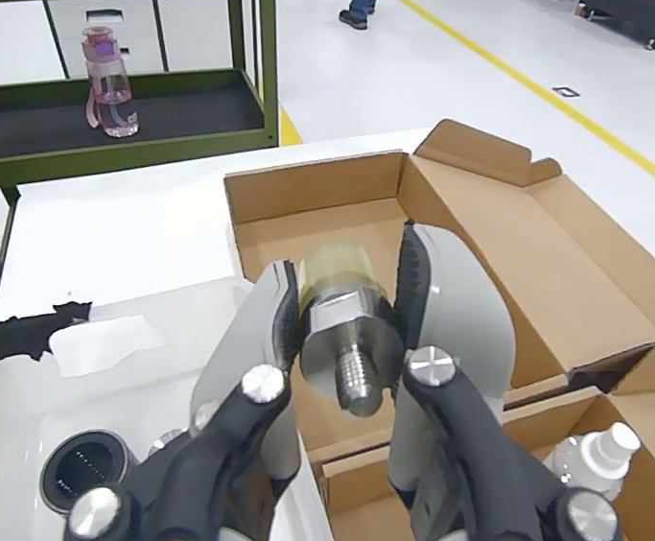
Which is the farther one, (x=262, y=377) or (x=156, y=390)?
(x=156, y=390)

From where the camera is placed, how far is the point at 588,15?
10.786 ft

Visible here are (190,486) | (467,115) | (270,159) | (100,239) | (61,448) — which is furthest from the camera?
(467,115)

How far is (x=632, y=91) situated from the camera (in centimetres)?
231.9

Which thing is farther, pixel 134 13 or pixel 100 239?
pixel 134 13

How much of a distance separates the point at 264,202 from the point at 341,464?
324 millimetres

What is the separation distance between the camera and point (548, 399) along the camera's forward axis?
32.7 cm

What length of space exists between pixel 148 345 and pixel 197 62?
6.086 feet

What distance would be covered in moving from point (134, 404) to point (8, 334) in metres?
0.112

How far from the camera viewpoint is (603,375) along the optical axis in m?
0.324

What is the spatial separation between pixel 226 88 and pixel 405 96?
115.3 cm

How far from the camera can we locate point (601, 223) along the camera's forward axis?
0.554m

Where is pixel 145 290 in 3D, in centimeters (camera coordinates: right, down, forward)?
(-18.8, 2.0, 48.1)

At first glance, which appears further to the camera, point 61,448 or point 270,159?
point 270,159

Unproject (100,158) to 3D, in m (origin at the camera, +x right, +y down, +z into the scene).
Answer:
(-0.439, -0.213, 0.899)

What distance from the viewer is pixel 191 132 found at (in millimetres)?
1042

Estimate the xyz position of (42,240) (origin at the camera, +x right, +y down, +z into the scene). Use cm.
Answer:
(-31.9, -3.3, 52.6)

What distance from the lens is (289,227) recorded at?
1.758 feet

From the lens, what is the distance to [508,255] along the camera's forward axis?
0.430m

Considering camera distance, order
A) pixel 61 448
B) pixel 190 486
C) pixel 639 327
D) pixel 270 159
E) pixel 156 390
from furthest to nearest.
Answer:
pixel 270 159, pixel 639 327, pixel 156 390, pixel 61 448, pixel 190 486

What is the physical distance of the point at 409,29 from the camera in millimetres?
2788

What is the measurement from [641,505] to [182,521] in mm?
354

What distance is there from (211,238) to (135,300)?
0.202 metres
